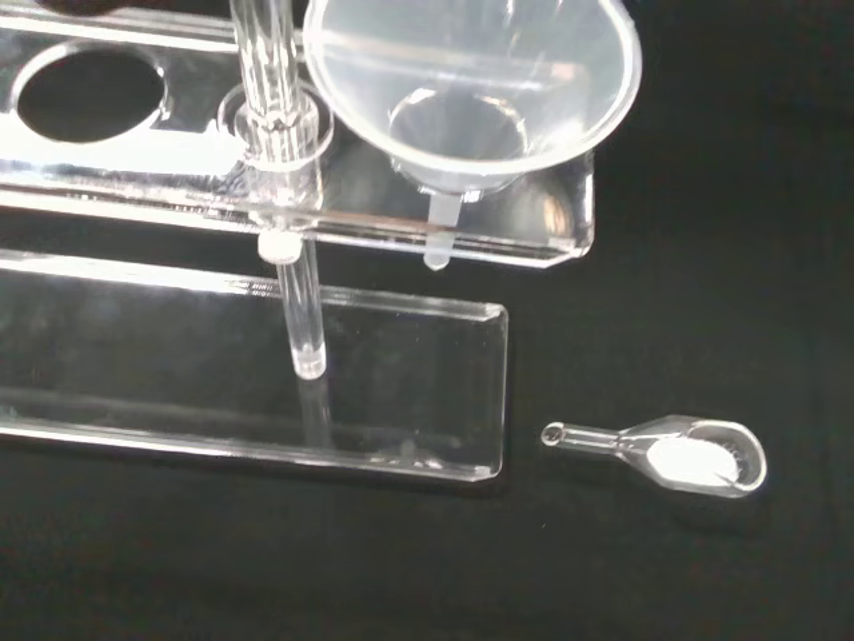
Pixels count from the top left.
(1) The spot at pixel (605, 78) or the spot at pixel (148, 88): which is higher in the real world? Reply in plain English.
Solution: The spot at pixel (605, 78) is higher.
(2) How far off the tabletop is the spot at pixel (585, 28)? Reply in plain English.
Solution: Its height is 221 mm.
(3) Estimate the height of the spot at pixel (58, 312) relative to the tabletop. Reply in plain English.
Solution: It's 0 mm up.
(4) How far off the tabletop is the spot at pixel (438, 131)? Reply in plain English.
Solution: It's 195 mm up.
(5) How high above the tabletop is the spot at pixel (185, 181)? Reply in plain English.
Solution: Its height is 180 mm.
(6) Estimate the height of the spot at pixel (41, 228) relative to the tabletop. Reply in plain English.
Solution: It's 0 mm up.
